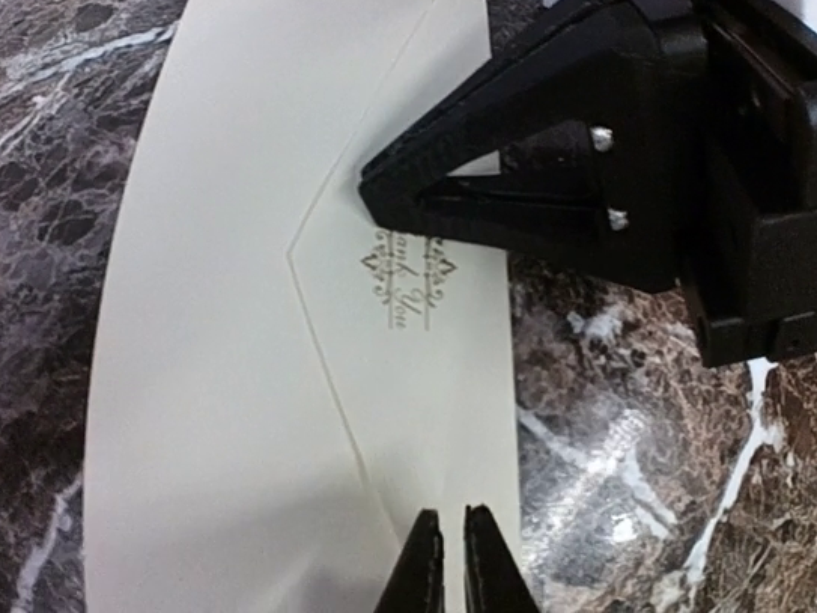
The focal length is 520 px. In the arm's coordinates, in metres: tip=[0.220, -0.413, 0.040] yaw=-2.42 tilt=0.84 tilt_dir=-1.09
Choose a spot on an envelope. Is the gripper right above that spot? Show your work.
Envelope: at (303, 365)
Where the gripper would land: (428, 514)
Gap right in the image ~ -0.031 m
Gap up in the image ~ 0.036 m
Image right, in the arm's axes = (cos(yaw), sin(yaw)) = (cos(-2.42), sin(-2.42)) = (-0.751, -0.661)
Image up, in the arm's axes = (-sin(yaw), cos(yaw)) = (0.661, -0.751)
Move = gap right * image right + gap up * image up = -0.031 * (-0.751, -0.661) + 0.036 * (0.661, -0.751) = (0.047, -0.007) m
New position = tip + move = (0.220, -0.413) + (0.047, -0.007) = (0.267, -0.420) m
Length of the move = sqrt(0.047**2 + (-0.007)**2) = 0.048 m
Lined up (within 0.02 m)? 0.048 >= 0.02, so no
